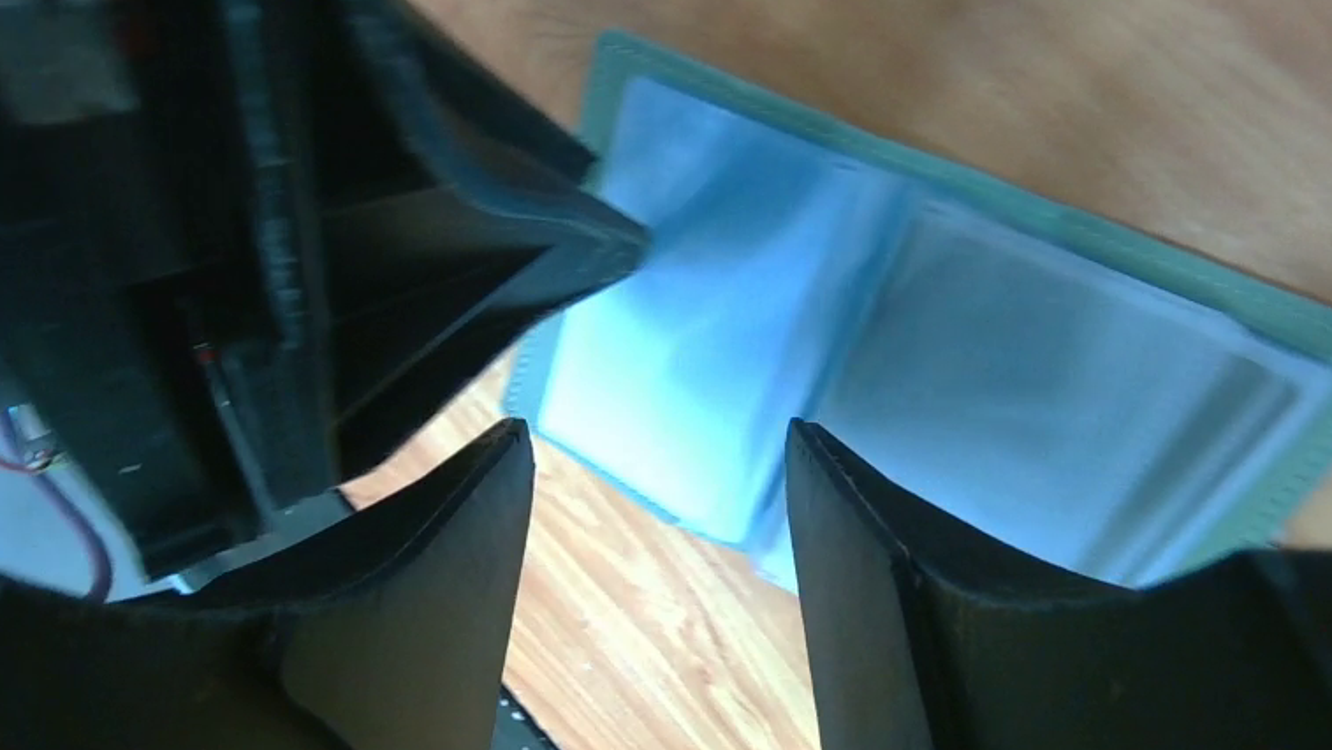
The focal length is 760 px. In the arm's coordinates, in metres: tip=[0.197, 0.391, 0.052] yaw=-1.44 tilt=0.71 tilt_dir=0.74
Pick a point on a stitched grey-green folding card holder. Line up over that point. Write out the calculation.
Stitched grey-green folding card holder: pixel (1320, 333)
Spot straight below the gripper: (696, 383)
Gap right in the image ≈ 0.112 m
Gap up in the image ≈ 0.026 m
Image right, in the arm's axes = (cos(yaw), sin(yaw)) = (cos(-1.44), sin(-1.44)) = (0.130, -0.991)
Image up, in the arm's axes = (-sin(yaw), cos(yaw)) = (0.991, 0.130)
Move = gap right × image right + gap up × image up = 0.112 × (0.130, -0.991) + 0.026 × (0.991, 0.130) = (0.040, -0.108) m
Target = tip + move = (0.197, 0.391) + (0.040, -0.108) = (0.237, 0.283) m
Length of the move = √(0.040² + (-0.108)²) = 0.115 m
Lined up before moving (within 0.02 m)? 0.115 ≥ 0.02, so no
